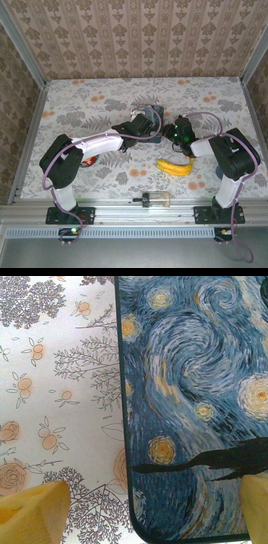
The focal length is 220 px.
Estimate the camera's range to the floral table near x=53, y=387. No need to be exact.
~20 centimeters

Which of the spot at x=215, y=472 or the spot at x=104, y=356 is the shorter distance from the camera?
The spot at x=215, y=472

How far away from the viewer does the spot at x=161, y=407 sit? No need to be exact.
~11 centimeters

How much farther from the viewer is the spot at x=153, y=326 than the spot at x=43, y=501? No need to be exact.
~4 centimeters

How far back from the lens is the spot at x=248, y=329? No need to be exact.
~11 centimeters

